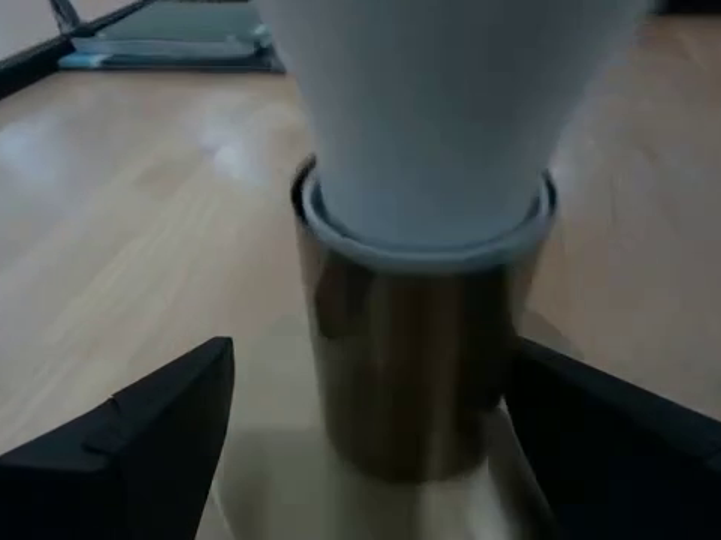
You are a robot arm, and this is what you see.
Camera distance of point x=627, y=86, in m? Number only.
0.331
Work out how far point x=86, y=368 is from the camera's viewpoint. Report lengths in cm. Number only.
15.4
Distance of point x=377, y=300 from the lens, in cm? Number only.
7.5
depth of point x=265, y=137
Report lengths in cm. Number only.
29.2
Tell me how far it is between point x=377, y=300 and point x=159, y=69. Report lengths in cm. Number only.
41.3
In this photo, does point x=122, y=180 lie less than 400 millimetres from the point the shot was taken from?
yes
